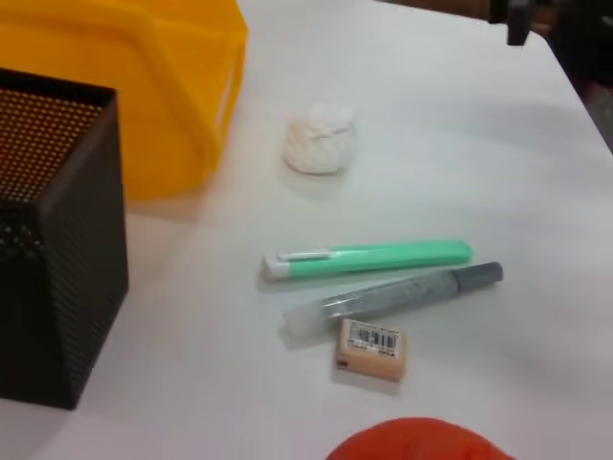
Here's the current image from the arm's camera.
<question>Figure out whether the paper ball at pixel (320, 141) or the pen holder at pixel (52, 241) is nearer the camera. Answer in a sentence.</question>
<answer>The pen holder sits closer.</answer>
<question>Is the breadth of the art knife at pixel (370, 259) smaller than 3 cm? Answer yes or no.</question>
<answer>Yes</answer>
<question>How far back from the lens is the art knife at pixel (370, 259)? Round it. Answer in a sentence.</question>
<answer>It's roughly 31 cm from the lens.</answer>
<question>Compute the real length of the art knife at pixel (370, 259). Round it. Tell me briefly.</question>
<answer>12 cm end to end.</answer>
